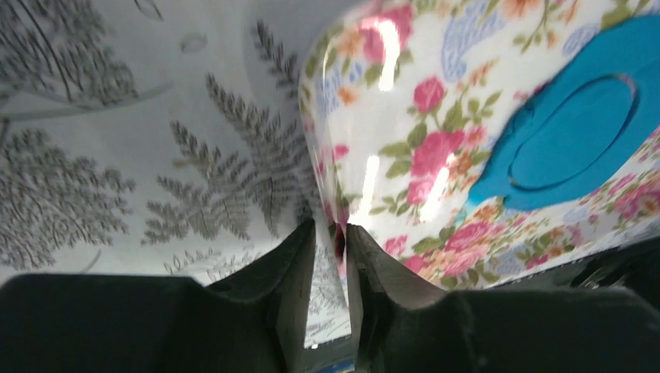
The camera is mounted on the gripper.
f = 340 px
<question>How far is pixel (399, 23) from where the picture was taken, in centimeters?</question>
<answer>About 9.8 centimeters</answer>
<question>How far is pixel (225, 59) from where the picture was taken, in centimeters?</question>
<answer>About 9.0 centimeters</answer>
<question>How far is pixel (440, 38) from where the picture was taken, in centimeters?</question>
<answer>About 10.7 centimeters</answer>
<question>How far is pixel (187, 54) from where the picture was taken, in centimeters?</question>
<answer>About 8.6 centimeters</answer>
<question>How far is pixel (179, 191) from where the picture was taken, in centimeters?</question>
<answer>About 11.4 centimeters</answer>
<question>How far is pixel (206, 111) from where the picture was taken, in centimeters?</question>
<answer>About 9.8 centimeters</answer>
